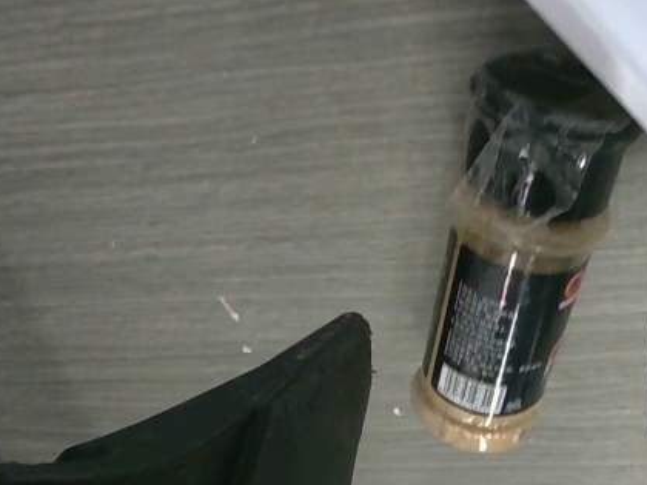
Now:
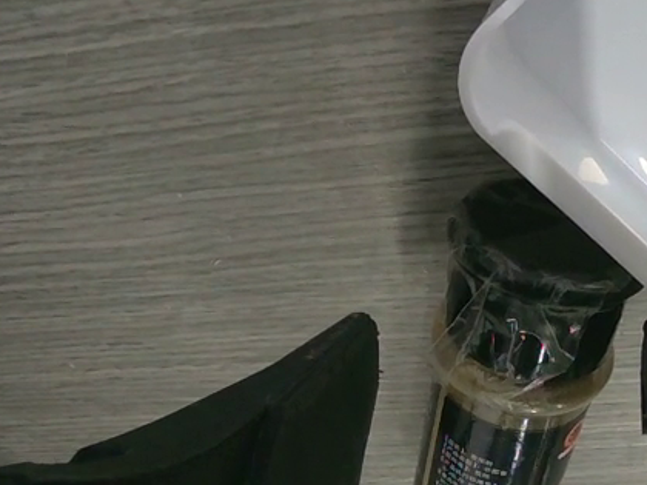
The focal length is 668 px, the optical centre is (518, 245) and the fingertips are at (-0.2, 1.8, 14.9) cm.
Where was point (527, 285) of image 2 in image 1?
[539, 120]
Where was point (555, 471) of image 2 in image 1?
[557, 323]
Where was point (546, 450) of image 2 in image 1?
[549, 297]
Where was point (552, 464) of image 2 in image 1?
[554, 314]
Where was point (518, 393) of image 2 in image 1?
[526, 229]
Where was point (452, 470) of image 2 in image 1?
[464, 316]
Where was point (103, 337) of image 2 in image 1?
[144, 216]
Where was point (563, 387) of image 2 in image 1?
[566, 231]
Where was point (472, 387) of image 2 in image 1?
[486, 229]
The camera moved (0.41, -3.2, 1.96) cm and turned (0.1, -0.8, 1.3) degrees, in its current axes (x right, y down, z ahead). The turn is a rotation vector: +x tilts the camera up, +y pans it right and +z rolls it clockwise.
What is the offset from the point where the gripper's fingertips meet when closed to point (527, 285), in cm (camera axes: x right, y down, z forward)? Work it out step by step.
In image 1: (539, 120)
Lens distortion: small
Corrected for the turn = (539, 120) rotated by (-0.1, 0.8, -1.3) degrees = (546, 121)
Parallax in y = 121 − 285 = -164 px
Pixels from centre = 121 − 245 = -124 px
Depth = (focal length × move down − pixels from centre × move ahead) / parallax = (668 × (-3.2) − (-124) × 1.96) / (-164) = (-2137.6 − (-243.04)) / (-164) = -1894.56 / (-164) = 11.6 cm
Right of the camera = (x − centre x) × depth / focal length = (527 − 518) × 11.6 / 668 = 0.2 cm
Down from the camera = (y − centre y) × depth / focal length = (285 − 245) × 11.6 / 668 = 0.7 cm
From the fingertips = (right, down, depth) − fingertips = (0.2, 0.7, 11.6) − (-0.2, 1.8, 14.9) = (0.4, -1.1, -3.3) cm
Is that point where the fingertips would close? no
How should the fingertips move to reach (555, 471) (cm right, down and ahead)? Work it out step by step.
In image 1: (557, 323)
Lens distortion: small
Corrected for the turn = (557, 323) rotated by (-0.1, 0.8, -1.3) degrees = (568, 323)
Parallax in y = 323 − 471 = -148 px
Pixels from centre = 323 − 245 = 78 px
Depth = (focal length × move down − pixels from centre × move ahead) / parallax = (668 × (-3.2) − 78 × 1.96) / (-148) = (-2137.6 − 152.88) / (-148) = -2290.48 / (-148) = 15.5 cm
Right of the camera = (x − centre x) × depth / focal length = (555 − 518) × 15.5 / 668 = 0.9 cm
Down from the camera = (y − centre y) × depth / focal length = (471 − 245) × 15.5 / 668 = 5.2 cm
From the fingertips = (right, down, depth) − fingertips = (0.9, 5.2, 15.5) − (-0.2, 1.8, 14.9) = (1.1, 3.4, 0.6) cm
Is that point where the fingertips would close? no
